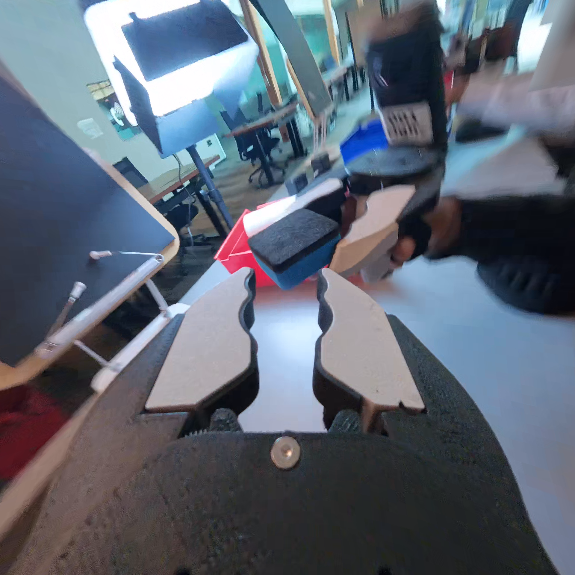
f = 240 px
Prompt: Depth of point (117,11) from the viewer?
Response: Judging by eye, point (117,11) is 31.1 cm from the camera.

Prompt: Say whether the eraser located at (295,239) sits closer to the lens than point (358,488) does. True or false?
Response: False

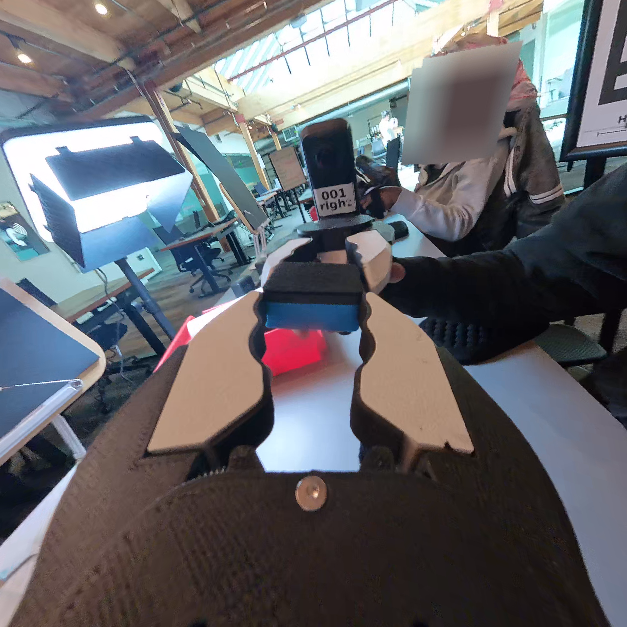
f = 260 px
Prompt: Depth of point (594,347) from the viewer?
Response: Judging by eye, point (594,347) is 40.6 cm from the camera.

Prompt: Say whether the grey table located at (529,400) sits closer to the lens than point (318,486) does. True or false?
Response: False

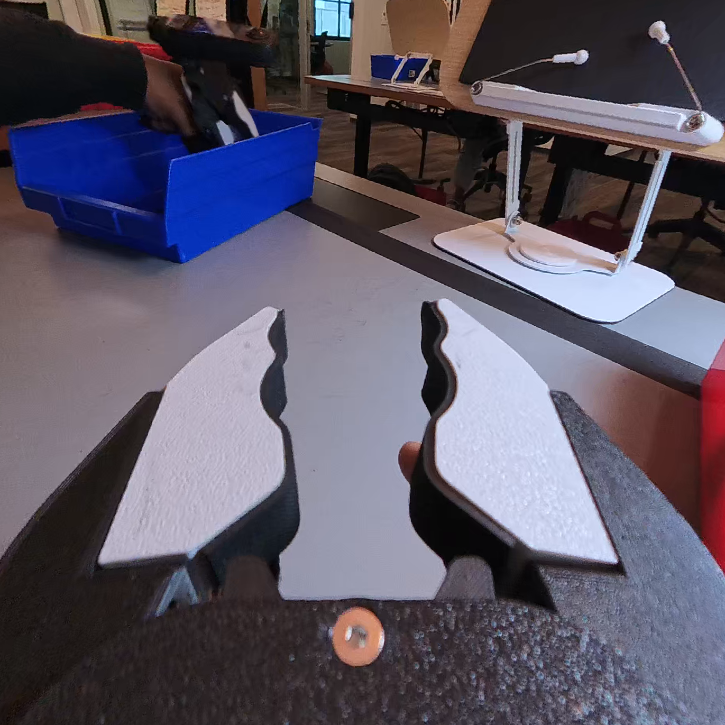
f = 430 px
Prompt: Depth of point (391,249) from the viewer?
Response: Judging by eye, point (391,249) is 48.1 cm from the camera.

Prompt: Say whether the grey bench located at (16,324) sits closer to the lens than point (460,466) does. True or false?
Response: False

